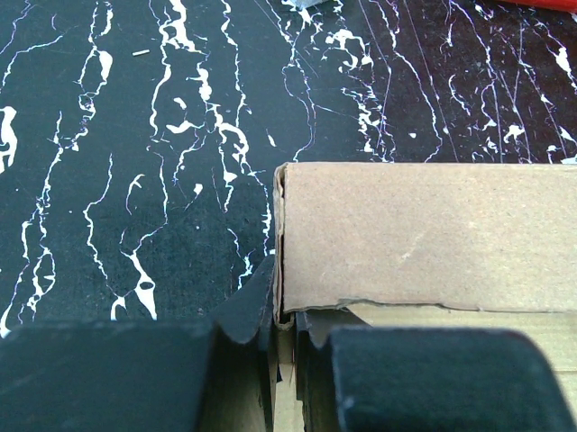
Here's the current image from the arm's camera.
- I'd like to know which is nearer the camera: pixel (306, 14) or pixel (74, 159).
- Pixel (74, 159).
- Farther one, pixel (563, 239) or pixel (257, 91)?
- Pixel (257, 91).
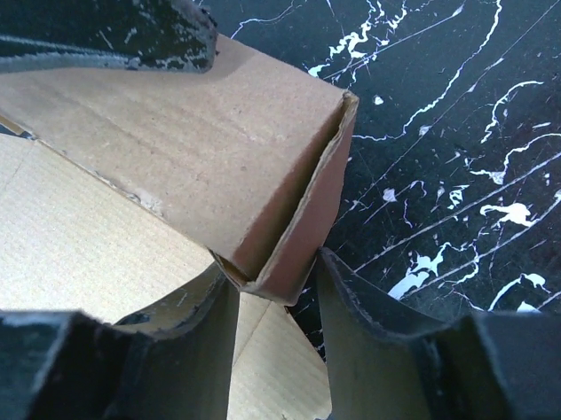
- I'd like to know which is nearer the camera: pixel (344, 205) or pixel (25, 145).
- Pixel (344, 205).
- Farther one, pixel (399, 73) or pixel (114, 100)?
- Pixel (399, 73).
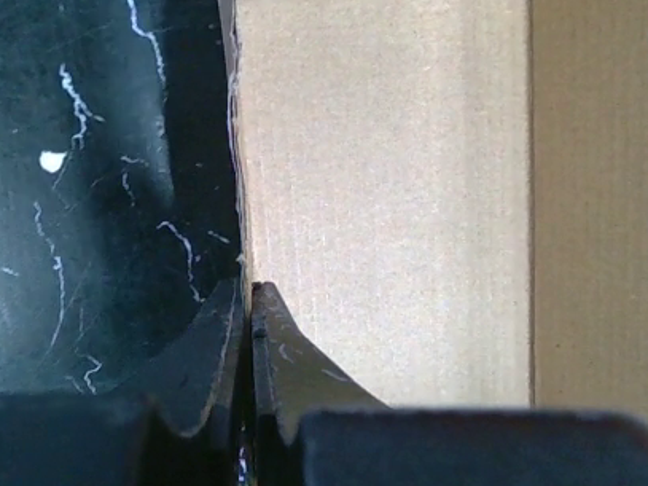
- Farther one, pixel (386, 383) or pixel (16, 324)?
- Pixel (386, 383).
